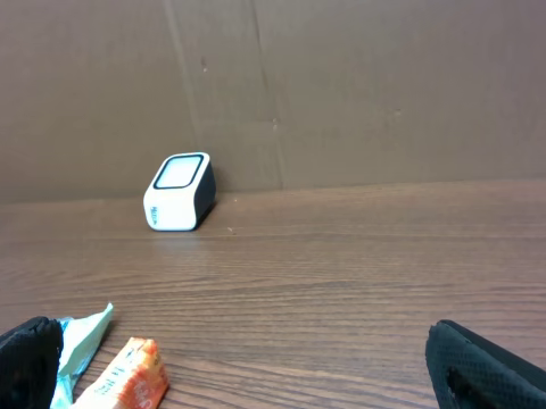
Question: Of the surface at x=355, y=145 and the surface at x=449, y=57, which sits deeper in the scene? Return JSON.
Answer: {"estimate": "surface at x=355, y=145"}

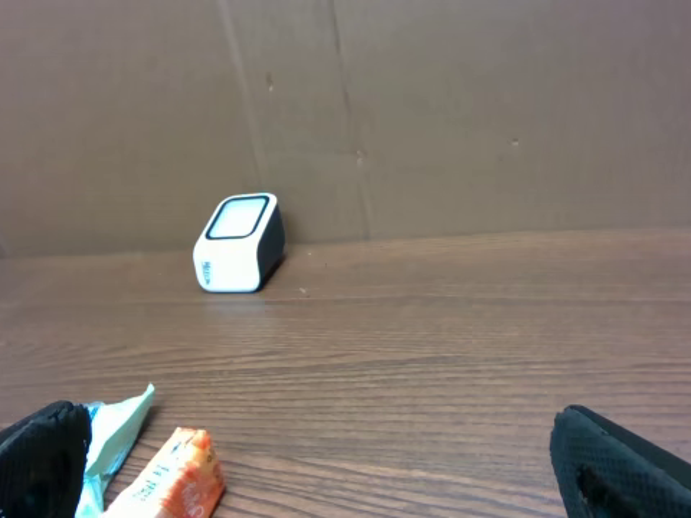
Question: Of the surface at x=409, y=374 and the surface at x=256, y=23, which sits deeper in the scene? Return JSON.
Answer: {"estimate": "surface at x=256, y=23"}

